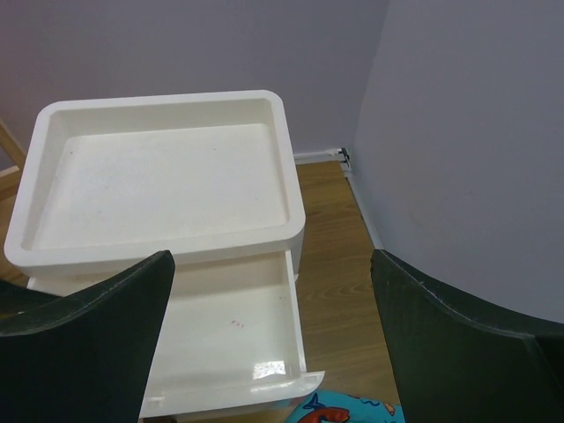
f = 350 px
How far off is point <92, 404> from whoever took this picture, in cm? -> ~8.7 centimeters
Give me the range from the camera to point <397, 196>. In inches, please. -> ~24.0 inches
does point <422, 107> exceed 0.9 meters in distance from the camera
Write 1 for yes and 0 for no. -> 0
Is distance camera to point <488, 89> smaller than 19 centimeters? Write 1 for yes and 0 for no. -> 0
